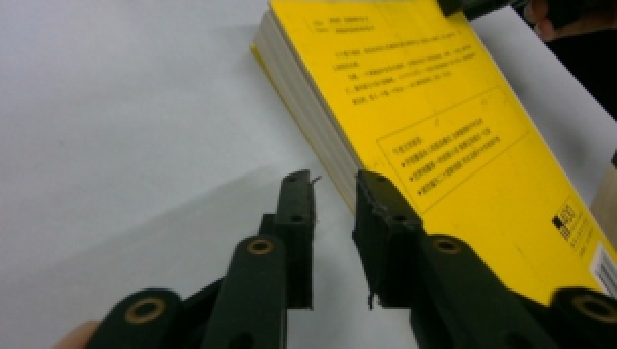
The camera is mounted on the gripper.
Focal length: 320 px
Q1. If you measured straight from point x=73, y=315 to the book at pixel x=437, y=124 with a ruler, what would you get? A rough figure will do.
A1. 0.16 m

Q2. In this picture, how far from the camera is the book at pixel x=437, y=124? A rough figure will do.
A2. 0.16 m

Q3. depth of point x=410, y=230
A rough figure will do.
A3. 0.07 m

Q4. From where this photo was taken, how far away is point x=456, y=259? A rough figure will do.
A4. 0.06 m

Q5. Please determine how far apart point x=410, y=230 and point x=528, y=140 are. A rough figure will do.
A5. 0.18 m

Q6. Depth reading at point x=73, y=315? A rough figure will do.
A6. 0.08 m

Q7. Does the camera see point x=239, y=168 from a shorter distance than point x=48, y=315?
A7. no

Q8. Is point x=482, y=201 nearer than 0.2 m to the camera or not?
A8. yes

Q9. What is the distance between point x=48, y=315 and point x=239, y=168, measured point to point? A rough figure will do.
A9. 0.07 m

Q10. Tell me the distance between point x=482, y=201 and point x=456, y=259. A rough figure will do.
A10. 0.10 m

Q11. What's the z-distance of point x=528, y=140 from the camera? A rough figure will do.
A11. 0.20 m

